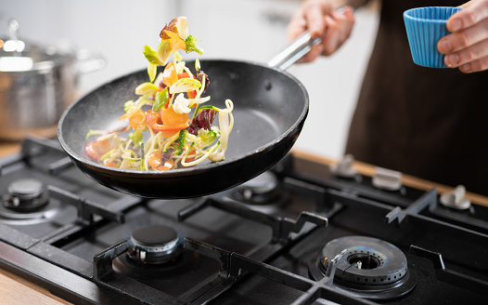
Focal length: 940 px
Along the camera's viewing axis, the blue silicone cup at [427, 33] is 38 inches out.
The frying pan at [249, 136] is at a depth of 42 inches.
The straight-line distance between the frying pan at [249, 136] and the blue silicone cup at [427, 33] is 9 inches.
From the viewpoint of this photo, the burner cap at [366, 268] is 40 inches away.
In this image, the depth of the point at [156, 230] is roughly 41 inches.
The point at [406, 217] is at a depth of 42 inches.
